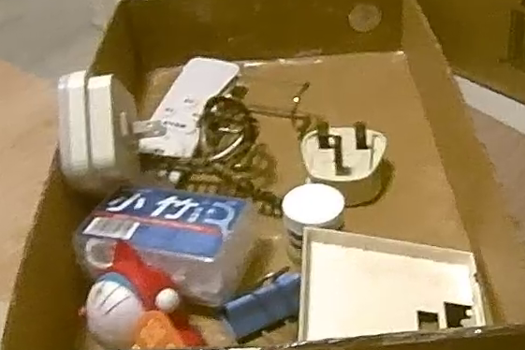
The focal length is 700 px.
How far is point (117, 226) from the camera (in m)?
0.345
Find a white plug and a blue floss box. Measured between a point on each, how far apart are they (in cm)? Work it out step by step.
White plug: pixel (346, 158), depth: about 39.0 cm
Blue floss box: pixel (196, 238), depth: about 33.1 cm
Offset in the image plane: about 9.3 cm
Depth offset = 39.0 - 33.1 = 5.9 cm
Distance = sqrt(offset in the image plane^2 + depth offset^2) = sqrt(9.3^2 + 5.9^2) = 11.0 cm
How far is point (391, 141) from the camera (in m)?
0.429
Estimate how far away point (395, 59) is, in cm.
50.1
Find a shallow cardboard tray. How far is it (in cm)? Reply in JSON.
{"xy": [362, 44], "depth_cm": 50.8}
